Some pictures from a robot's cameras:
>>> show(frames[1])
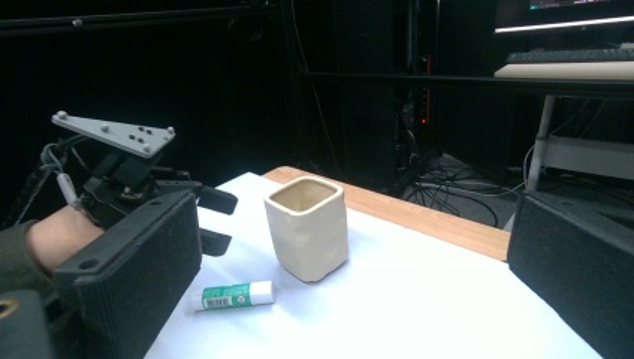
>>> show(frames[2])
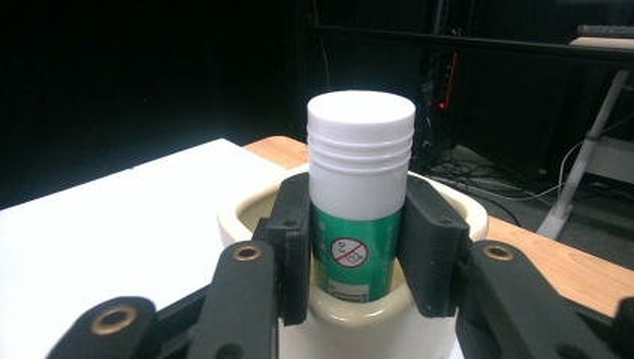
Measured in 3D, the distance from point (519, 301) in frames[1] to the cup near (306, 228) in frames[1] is 0.246 m.
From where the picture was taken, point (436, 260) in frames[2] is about 0.072 m away.
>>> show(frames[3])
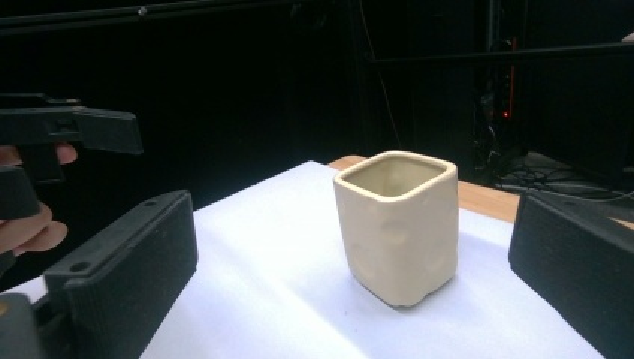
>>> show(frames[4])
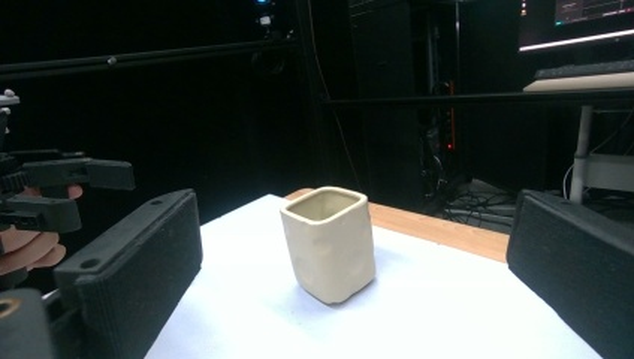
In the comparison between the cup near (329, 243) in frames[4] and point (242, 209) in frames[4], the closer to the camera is the cup near (329, 243) in frames[4].
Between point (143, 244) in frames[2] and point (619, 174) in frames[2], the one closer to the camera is point (143, 244) in frames[2].
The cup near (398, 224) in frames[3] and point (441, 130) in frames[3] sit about 1.393 m from each other.
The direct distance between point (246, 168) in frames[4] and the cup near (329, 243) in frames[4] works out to 1.201 m.
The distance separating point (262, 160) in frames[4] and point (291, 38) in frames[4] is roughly 0.578 m.
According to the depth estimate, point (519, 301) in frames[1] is 0.353 m from the camera.
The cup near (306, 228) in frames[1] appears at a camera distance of 0.368 m.
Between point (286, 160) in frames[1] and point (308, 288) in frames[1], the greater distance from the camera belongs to point (286, 160) in frames[1].
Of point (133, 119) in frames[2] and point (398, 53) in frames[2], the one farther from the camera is point (398, 53) in frames[2].
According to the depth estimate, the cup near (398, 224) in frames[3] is 0.233 m from the camera.
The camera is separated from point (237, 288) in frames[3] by 0.334 m.
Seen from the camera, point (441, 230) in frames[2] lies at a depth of 0.070 m.
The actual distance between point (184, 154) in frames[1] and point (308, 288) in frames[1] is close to 1.126 m.
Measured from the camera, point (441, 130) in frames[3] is 1.500 m away.
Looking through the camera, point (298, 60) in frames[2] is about 1.252 m away.
